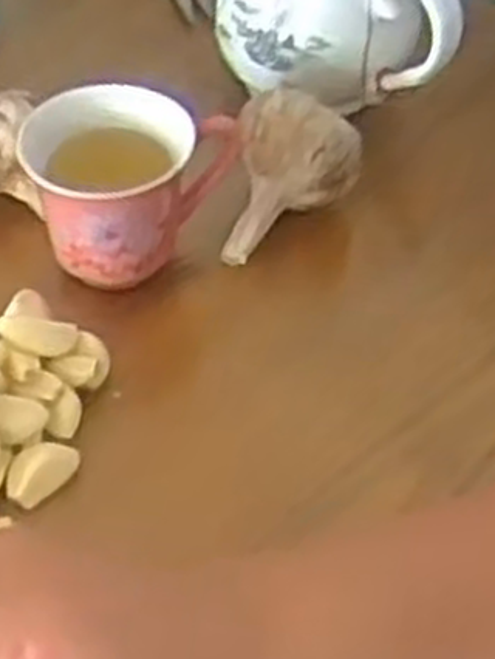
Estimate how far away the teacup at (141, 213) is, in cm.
53.6
